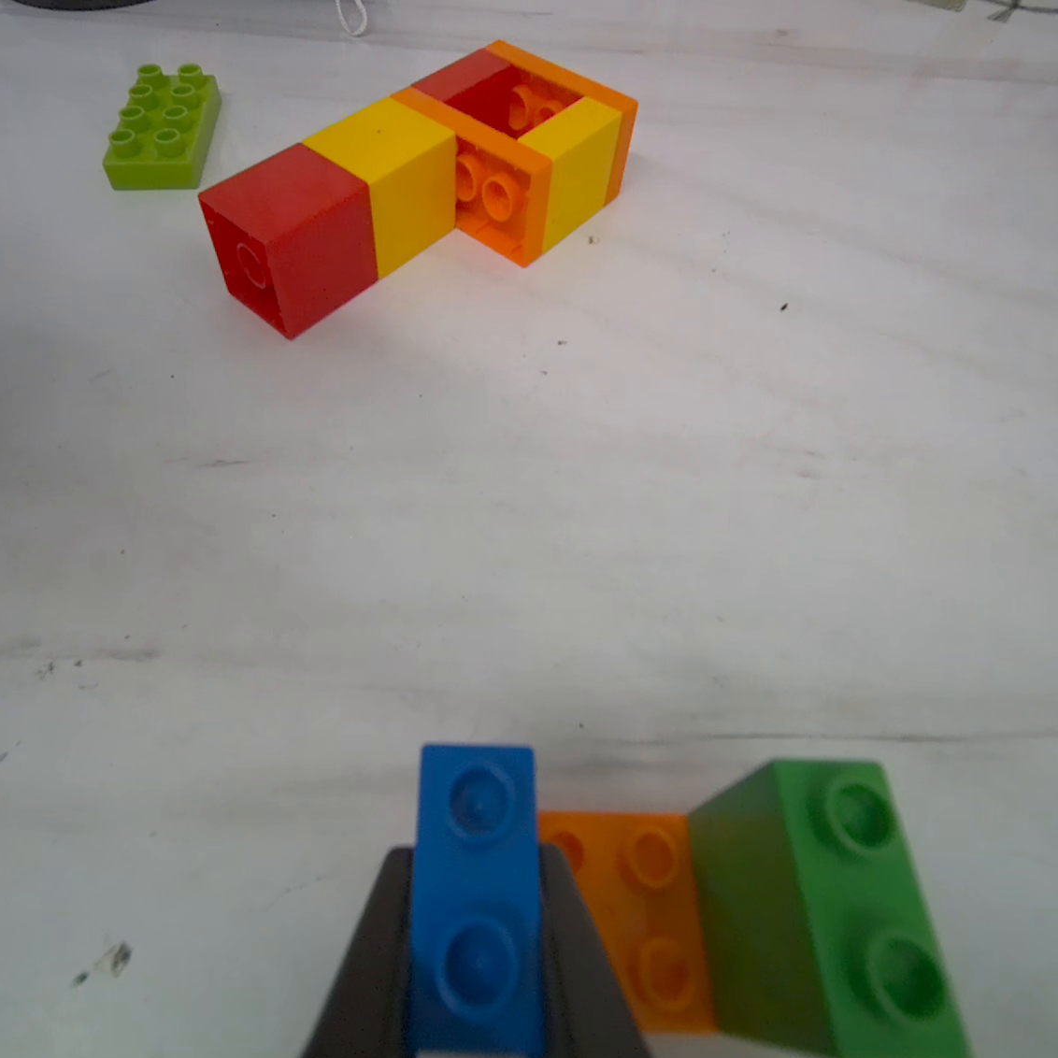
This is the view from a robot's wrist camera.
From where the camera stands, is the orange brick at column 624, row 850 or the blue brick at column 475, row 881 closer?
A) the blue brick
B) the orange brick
A)
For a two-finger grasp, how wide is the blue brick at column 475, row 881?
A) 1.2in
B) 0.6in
B)
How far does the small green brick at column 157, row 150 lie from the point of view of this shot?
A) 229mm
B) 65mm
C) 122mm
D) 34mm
A)
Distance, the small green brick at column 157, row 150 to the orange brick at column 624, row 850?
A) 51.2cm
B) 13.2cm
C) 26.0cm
C)
